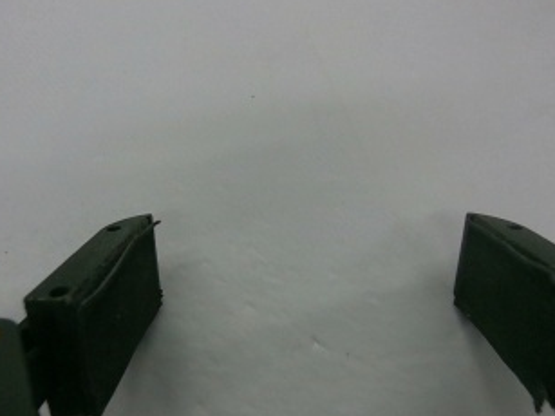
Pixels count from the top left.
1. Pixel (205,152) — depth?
124 millimeters.
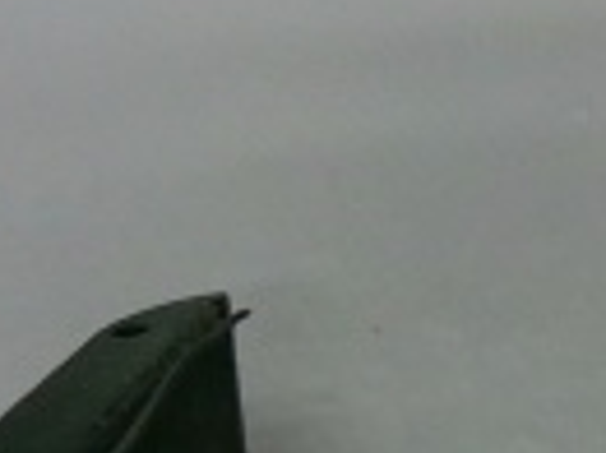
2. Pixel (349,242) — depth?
118 millimeters.
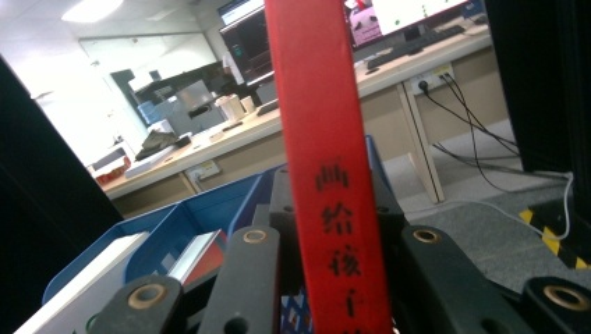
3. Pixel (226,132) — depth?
1587 millimeters.
